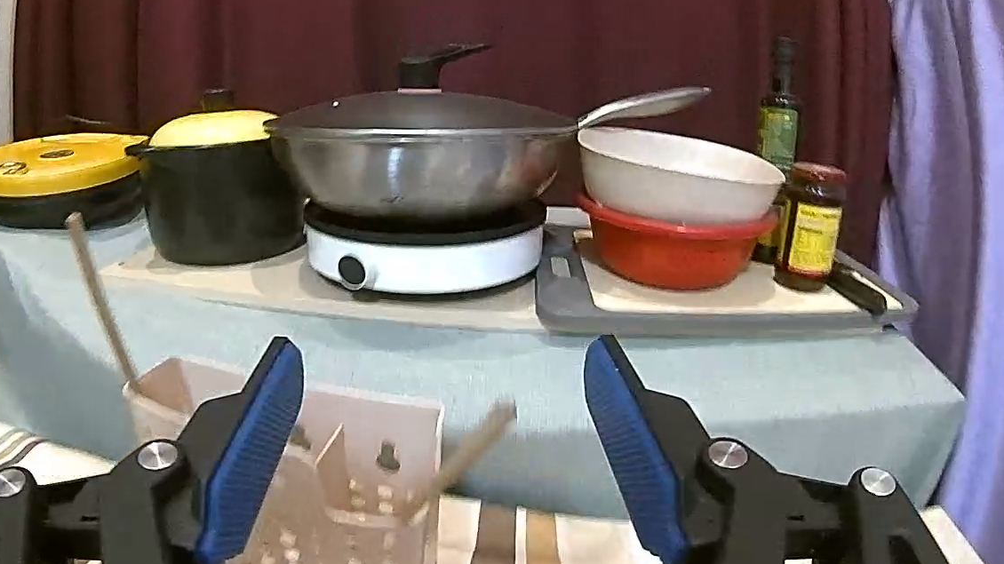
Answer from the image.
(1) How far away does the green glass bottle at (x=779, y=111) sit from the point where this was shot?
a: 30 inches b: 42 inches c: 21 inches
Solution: c
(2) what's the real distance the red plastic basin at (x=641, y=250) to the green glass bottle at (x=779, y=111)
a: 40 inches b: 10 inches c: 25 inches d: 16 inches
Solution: b
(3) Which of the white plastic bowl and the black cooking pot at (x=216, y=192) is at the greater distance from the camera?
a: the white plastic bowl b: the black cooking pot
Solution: b
